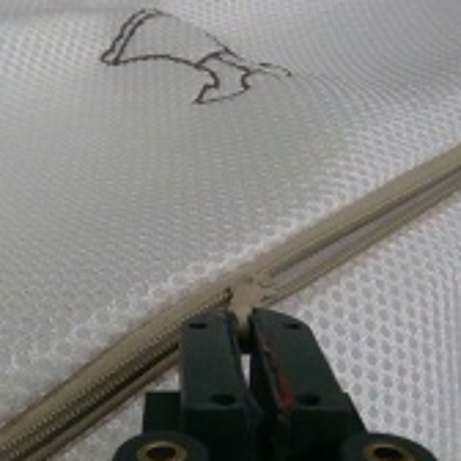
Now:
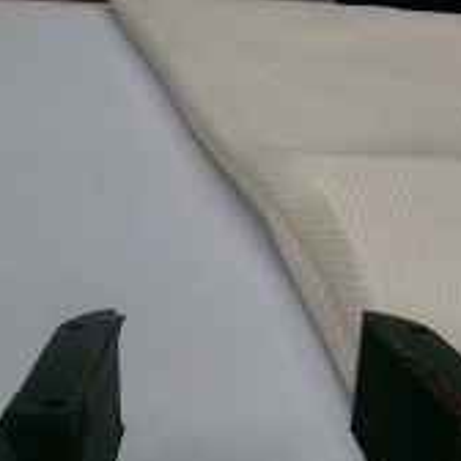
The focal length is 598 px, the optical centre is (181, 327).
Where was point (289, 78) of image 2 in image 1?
out of view
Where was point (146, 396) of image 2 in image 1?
out of view
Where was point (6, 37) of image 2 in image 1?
out of view
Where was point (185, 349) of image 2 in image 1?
out of view
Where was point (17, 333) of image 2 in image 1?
out of view
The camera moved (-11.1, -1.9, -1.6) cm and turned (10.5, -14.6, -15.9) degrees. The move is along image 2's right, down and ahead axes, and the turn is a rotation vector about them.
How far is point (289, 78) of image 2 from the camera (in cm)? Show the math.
Same point in image 1: out of view, so can't triangulate
Depth by eye ≈ 34.6 cm
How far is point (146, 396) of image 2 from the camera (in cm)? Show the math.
Same point in image 1: out of view, so can't triangulate
Depth by eye ≈ 19.1 cm
